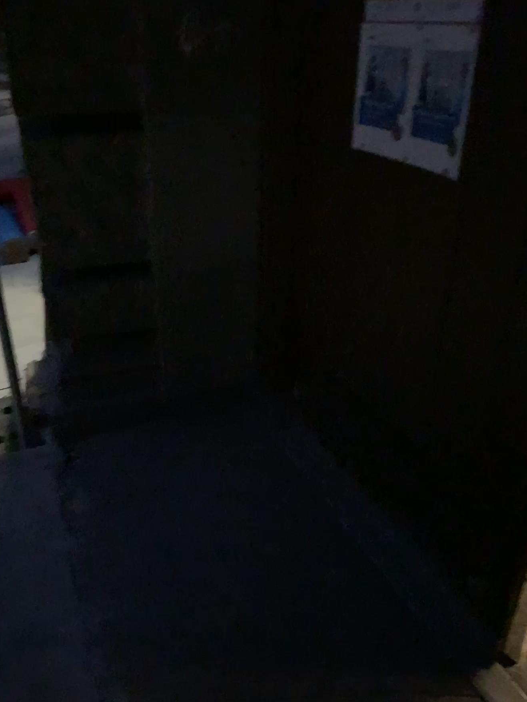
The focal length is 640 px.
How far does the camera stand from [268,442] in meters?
2.40

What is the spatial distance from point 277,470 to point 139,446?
0.53 meters

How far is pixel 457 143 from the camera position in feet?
4.47

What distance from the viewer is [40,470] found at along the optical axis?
2265mm

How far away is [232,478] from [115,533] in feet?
1.44

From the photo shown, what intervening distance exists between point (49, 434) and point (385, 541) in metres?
1.31

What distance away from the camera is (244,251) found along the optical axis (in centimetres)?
231

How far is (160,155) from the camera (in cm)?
205

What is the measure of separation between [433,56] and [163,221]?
1.08 metres

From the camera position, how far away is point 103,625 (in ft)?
5.55

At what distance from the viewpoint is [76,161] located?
204 centimetres

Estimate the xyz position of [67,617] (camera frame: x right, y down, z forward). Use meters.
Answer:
(-0.52, 0.71, 1.72)

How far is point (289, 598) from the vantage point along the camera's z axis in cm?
177

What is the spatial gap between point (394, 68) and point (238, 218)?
0.84 metres

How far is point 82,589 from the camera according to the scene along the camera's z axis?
70.8 inches

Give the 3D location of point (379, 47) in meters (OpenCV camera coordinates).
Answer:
(0.29, -0.76, 1.58)

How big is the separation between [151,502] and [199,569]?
0.34m

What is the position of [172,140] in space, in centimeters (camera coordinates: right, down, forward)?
(-30, -68, 204)
